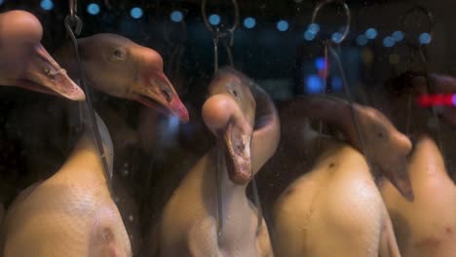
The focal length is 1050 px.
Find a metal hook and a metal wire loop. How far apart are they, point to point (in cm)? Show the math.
Metal hook: pixel (88, 96), depth ≈ 118.4 cm
Metal wire loop: pixel (417, 11), depth ≈ 150.4 cm
Gap in the image plane ≈ 44.8 cm
Depth gap = 150.4 - 118.4 = 32.0 cm
Distance = √(gap in the image plane² + depth gap²) = √(44.8² + 32.0²) = 55.1 cm
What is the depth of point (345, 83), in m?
1.441
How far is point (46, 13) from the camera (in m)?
1.265
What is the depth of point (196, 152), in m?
1.337
